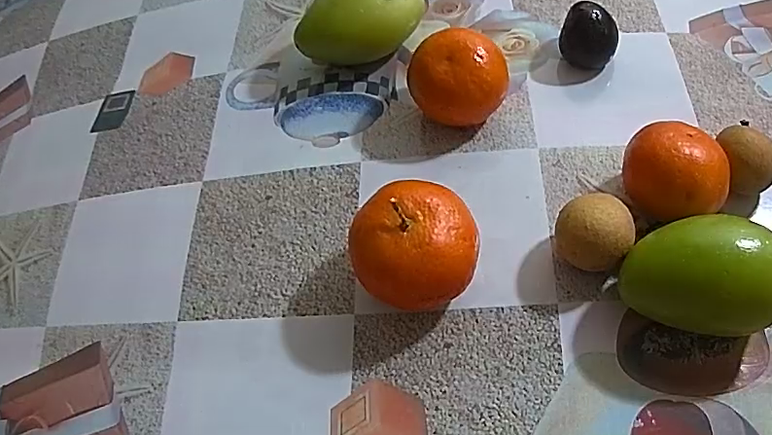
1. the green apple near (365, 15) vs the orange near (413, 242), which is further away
green apple
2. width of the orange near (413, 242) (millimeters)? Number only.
39
